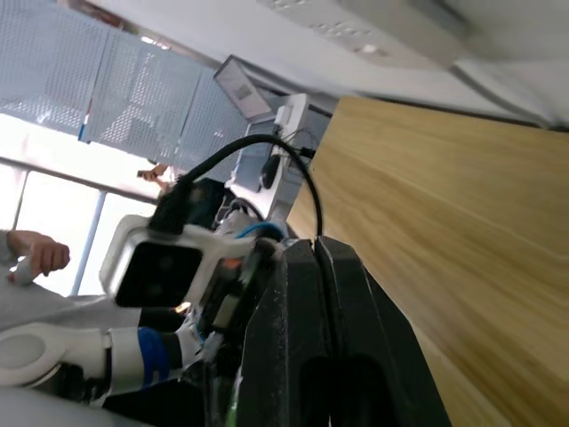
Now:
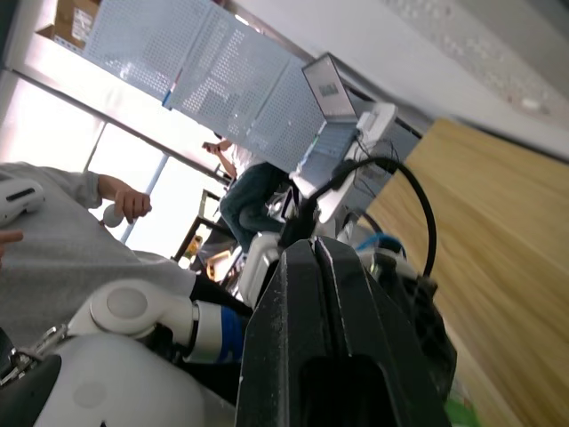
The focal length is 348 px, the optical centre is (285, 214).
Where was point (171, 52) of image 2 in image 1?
[75, 83]
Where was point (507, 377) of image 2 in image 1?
[435, 324]
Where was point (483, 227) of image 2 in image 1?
[393, 188]
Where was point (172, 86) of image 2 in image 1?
[85, 118]
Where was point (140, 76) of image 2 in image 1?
[48, 114]
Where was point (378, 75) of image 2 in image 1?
[281, 67]
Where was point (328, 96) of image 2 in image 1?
[244, 99]
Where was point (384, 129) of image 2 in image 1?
[300, 118]
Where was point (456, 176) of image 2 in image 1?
[365, 147]
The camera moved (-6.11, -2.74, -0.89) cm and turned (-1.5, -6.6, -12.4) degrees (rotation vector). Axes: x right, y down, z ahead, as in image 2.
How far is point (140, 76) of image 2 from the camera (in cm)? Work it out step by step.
Match in image 1: (48, 114)
Lens distortion: too large to triangulate
Depth by eye ~ 140.4 cm
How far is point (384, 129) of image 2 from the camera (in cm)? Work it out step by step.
Match in image 1: (300, 118)
Lens distortion: small
With the camera's turn undone = (300, 118) rotated by (1.5, 6.6, 12.4) degrees = (362, 117)
Parallax in x = 362 - 384 = -22 px
Pixels from centre = 362 - 285 = 77 px
Depth = (focal length * move right - pixels from centre * move ahead) / parallax = (348 * (-6.11) - 77 * (-0.89)) / (-22) = (-2126.28 - (-68.53)) / (-22) = -2057.75 / (-22) = 93.5 cm
